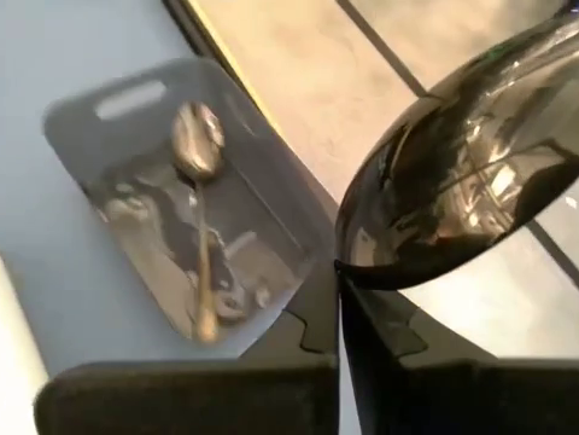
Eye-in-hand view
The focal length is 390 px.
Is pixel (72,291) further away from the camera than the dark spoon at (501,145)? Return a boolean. true
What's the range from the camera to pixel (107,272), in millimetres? 304 mm
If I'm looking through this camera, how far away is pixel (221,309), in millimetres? 293 mm
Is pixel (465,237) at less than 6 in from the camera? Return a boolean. true
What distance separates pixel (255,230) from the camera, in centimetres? 32.9 cm
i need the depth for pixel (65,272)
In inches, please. 11.7 in
